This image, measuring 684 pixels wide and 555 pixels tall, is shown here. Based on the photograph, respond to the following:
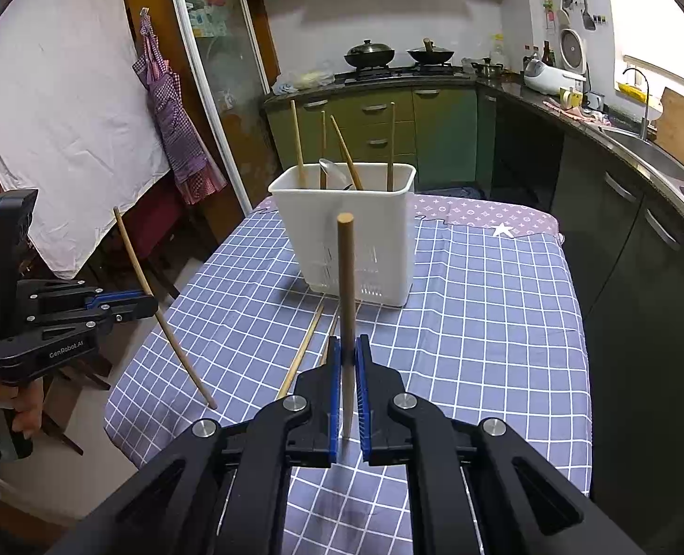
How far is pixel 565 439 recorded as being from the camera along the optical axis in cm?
18.3

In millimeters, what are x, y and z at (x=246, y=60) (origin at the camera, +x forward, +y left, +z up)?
(1284, 570, 1290)

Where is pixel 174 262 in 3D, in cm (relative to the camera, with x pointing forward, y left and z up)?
(184.5, 121.9, 11.1)

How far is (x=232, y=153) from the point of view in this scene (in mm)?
1219

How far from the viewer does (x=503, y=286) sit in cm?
33.4

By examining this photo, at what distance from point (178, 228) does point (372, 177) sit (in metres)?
1.49

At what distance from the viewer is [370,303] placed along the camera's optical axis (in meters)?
0.36

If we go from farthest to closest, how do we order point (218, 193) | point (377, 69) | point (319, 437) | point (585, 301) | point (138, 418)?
point (377, 69)
point (218, 193)
point (585, 301)
point (138, 418)
point (319, 437)

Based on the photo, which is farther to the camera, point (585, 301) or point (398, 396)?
point (585, 301)

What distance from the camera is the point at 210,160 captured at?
3.877 ft

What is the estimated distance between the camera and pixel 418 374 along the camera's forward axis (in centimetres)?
27.8

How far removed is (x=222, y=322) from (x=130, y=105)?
3.860 ft

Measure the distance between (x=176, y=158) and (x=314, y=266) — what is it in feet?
3.87

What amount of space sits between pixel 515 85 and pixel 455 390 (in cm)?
163.9

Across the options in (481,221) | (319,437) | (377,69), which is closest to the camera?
(319,437)

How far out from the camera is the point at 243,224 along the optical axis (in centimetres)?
56.3

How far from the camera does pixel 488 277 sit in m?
0.35

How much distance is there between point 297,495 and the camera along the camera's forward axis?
0.21 metres

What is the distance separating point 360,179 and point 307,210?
0.220ft

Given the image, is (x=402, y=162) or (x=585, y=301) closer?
(x=585, y=301)

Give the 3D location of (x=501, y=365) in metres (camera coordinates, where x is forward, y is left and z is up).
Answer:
(0.262, -0.168, -0.093)

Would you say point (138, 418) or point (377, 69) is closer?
point (138, 418)

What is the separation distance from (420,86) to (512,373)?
5.353ft
